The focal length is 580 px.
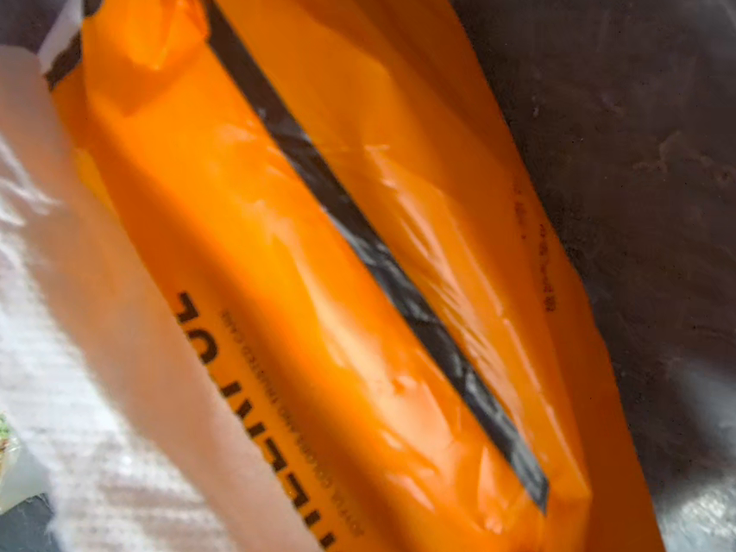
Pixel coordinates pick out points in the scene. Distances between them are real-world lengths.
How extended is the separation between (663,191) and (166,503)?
0.111m

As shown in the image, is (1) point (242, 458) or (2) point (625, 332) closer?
(1) point (242, 458)

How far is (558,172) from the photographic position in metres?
0.137

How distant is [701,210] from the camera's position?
0.385 feet

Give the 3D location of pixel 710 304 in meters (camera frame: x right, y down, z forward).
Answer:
(0.078, 0.006, 0.119)

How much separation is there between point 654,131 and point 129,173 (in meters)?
0.103

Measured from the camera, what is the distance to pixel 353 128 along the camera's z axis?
0.310 ft

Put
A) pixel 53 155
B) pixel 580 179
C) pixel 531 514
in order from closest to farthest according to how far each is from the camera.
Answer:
pixel 531 514, pixel 53 155, pixel 580 179

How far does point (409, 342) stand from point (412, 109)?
0.113 ft

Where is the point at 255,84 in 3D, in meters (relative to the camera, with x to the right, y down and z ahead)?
(-0.015, -0.027, 0.097)

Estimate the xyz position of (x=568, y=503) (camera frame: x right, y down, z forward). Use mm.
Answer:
(29, 31, 80)

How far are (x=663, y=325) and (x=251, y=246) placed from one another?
92mm

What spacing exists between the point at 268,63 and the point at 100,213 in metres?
0.037

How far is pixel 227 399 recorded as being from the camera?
0.336 feet

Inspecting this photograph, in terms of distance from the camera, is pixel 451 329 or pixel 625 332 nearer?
pixel 451 329

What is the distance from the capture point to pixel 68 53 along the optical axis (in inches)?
4.67

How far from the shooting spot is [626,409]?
5.29 inches

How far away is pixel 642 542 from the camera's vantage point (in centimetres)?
9.0

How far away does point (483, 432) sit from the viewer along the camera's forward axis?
8.7 cm

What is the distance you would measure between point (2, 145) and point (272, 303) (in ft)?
0.156

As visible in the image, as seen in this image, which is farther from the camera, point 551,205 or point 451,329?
point 551,205

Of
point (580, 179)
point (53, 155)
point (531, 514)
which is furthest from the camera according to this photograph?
point (580, 179)

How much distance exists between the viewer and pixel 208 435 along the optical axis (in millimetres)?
101
